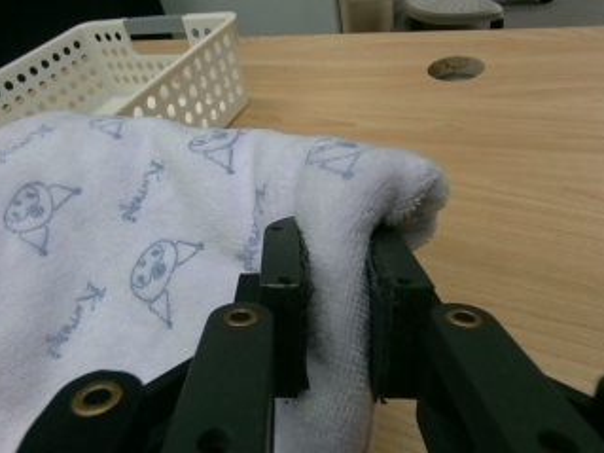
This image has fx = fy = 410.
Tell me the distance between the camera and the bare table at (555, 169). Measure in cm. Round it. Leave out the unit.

26

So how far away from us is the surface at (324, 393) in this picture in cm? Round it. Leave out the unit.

8

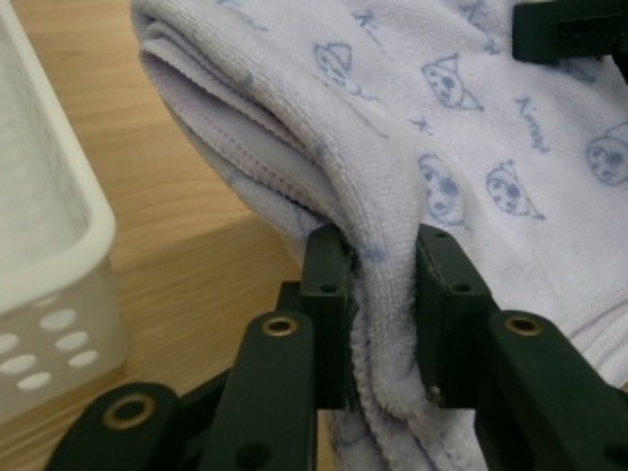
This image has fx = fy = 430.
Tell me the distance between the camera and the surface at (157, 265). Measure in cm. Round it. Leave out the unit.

21

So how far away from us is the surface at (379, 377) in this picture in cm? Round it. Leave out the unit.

9

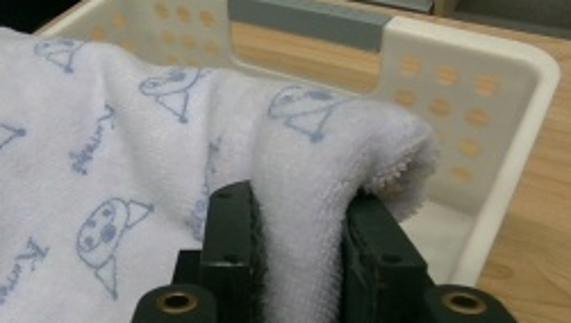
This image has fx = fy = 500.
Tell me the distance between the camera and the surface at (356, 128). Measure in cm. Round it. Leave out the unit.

10

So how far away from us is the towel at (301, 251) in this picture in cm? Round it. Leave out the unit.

9

